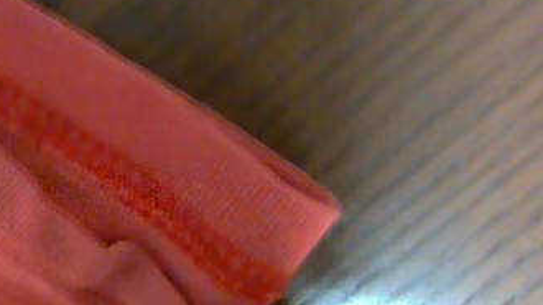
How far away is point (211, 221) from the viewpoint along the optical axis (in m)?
0.082

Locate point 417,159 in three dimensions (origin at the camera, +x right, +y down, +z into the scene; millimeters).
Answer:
(23, 1, 91)

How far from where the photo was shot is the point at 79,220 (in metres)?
0.081

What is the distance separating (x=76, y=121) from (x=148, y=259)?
0.024 meters

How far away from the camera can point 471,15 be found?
86 mm

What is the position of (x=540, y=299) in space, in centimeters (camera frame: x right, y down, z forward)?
(4.5, 2.5, 9.8)

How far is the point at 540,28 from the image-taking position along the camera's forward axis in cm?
8.8

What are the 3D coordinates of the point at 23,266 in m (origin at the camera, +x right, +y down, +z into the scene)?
(-0.040, 0.018, 0.082)

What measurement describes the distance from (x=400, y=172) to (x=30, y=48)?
0.061 meters

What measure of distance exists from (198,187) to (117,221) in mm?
14

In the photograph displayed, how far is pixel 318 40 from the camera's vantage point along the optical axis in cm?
8.5

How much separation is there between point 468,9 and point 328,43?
2.1 centimetres

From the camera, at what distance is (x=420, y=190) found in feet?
0.302

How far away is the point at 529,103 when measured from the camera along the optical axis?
0.090 m

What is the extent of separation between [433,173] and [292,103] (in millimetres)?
26

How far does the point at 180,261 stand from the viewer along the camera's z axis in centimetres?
8.3

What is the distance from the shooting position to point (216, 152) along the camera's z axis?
0.080 meters
